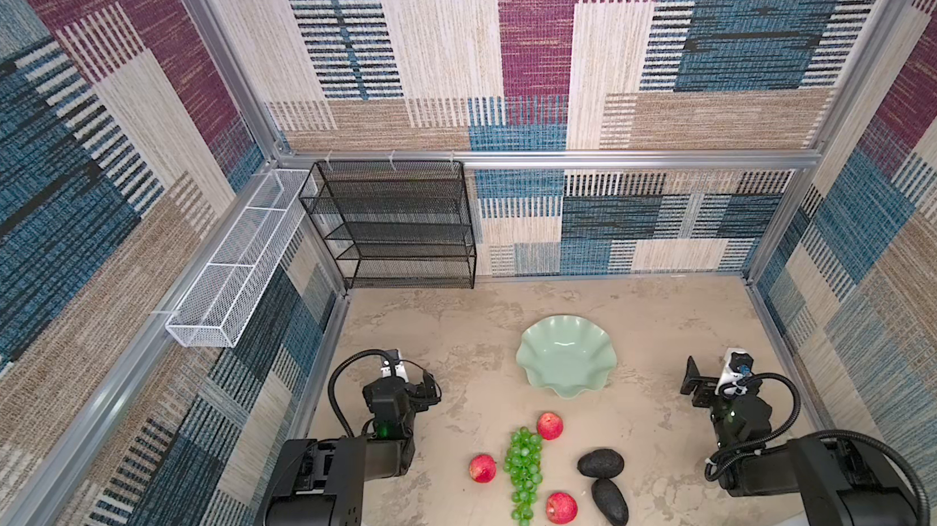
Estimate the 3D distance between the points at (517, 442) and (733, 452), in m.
0.41
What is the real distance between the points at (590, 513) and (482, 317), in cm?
55.7
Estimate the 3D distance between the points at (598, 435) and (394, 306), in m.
0.65
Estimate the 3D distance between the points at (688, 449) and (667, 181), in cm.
62.9
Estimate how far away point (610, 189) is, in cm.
106.5
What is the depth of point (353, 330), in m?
1.13
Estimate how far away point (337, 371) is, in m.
0.71
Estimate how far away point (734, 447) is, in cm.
71.1
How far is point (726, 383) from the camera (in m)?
0.79
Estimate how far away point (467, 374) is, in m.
1.03
